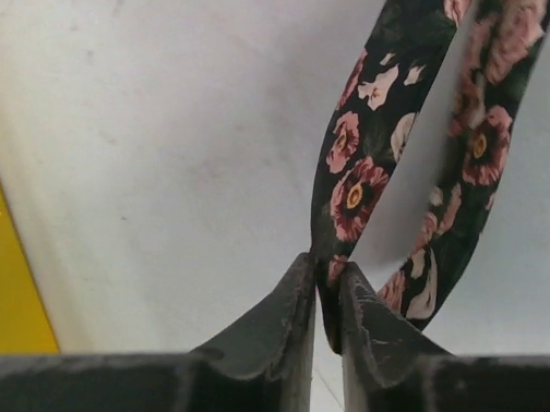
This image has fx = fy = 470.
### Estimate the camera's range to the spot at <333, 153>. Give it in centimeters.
14 centimeters

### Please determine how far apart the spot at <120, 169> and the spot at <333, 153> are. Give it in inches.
6 inches

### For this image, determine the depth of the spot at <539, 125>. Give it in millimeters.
141 millimeters

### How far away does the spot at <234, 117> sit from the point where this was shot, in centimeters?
21 centimeters

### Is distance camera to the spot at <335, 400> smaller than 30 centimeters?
Yes

